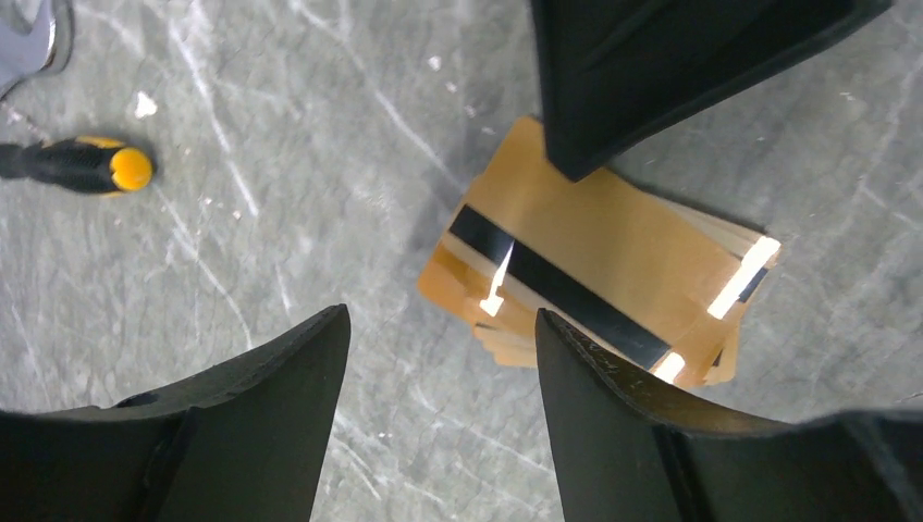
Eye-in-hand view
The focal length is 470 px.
<question>Operator check: the wrench left or right of TCP?</question>
<answer>It's left for the wrench.</answer>
